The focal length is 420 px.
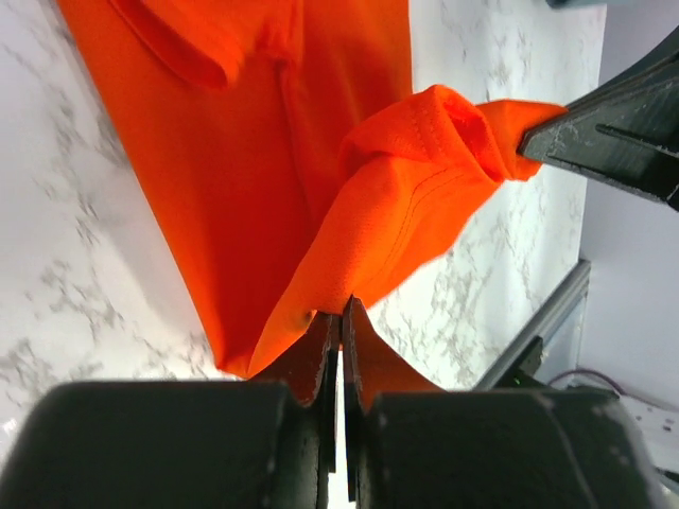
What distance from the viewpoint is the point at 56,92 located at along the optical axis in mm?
165

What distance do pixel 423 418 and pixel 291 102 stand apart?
0.723 feet

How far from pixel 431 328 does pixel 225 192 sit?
0.901 feet

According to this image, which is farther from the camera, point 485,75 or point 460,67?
point 485,75

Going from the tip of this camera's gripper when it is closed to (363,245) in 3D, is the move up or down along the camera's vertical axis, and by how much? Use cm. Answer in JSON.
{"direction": "up", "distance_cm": 2.2}

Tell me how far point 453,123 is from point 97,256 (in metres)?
0.172

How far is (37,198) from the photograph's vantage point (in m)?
0.170

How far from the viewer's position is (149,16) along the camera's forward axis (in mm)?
170

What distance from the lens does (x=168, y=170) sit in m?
0.199

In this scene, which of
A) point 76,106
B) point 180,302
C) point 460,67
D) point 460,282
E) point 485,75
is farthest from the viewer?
point 460,282

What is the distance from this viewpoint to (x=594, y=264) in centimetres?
75.6

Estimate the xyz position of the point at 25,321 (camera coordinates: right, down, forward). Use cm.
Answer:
(-13.9, 2.9, 17.9)

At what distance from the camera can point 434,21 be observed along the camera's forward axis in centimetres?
30.3

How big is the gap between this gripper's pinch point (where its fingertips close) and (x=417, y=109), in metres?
0.083

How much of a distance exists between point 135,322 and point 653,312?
0.827m

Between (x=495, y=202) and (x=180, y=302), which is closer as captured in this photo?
(x=180, y=302)

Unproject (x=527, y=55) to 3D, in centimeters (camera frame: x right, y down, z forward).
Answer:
(18.0, -19.9, 40.9)

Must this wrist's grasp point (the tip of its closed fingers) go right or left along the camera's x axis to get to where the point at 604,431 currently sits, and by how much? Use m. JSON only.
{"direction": "right", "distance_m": 0.021}

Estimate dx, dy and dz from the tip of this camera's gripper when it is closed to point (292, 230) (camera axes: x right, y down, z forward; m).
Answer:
(-0.031, -0.034, 0.104)

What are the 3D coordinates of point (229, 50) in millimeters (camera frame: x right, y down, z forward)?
(-53, -95, 190)

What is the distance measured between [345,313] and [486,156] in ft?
0.338

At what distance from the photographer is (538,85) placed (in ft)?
1.440

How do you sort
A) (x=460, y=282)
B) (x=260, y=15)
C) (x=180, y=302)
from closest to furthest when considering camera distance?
(x=260, y=15) < (x=180, y=302) < (x=460, y=282)

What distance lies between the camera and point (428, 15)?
29.7 centimetres

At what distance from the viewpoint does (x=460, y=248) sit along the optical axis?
0.421 m

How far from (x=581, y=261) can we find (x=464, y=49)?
55.1 cm

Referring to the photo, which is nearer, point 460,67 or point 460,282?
point 460,67
